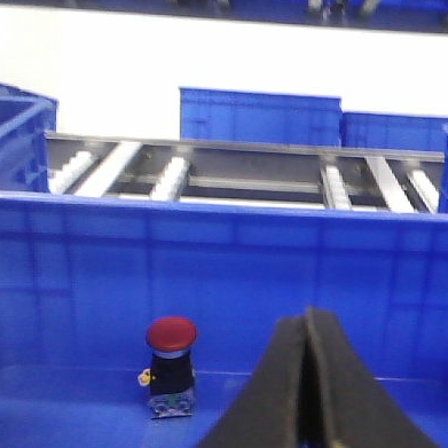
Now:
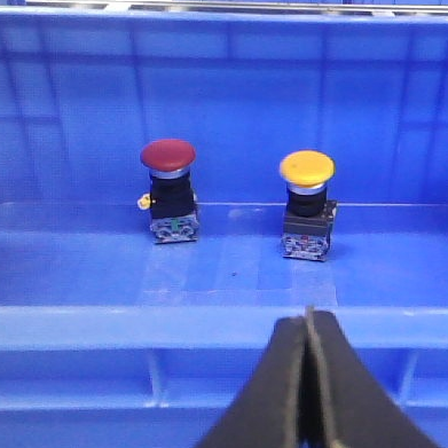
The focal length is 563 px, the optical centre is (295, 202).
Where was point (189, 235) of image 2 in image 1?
[185, 410]
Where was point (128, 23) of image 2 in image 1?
[145, 212]
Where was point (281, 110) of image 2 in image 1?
[279, 289]
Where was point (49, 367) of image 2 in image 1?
out of view
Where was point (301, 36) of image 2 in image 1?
[301, 227]
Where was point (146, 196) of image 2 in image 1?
[146, 371]
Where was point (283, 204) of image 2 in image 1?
hidden
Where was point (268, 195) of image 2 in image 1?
hidden
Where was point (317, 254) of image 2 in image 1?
hidden
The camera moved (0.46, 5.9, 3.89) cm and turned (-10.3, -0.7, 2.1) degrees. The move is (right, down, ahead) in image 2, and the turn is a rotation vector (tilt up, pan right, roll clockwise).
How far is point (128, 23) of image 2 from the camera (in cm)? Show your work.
Match in image 1: (145, 212)
Lens distortion: small
With the camera's turn undone = (145, 212) rotated by (10.3, 0.7, -2.1) degrees = (149, 116)
Disparity in y = 116 − 23 = 93 px
Pixels from centre = 116 − 202 = -86 px
Depth = (focal length × move down − pixels from centre × move ahead) / disparity = (563 × 5.9 − (-86) × 3.89) / 93 = (3321.7 − (-334.54)) / 93 = 3656.24 / 93 = 39.3 cm
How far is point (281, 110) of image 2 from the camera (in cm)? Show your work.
Match in image 1: (279, 289)
Lens distortion: small
With the camera's turn undone = (279, 289) rotated by (10.3, 0.7, -2.1) degrees = (287, 188)
Disparity in y = 188 − 110 = 78 px
Pixels from centre = 188 − 202 = -14 px
Depth = (focal length × move down − pixels from centre × move ahead) / disparity = (563 × 5.9 − (-14) × 3.89) / 78 = (3321.7 − (-54.46)) / 78 = 3376.16 / 78 = 43.3 cm
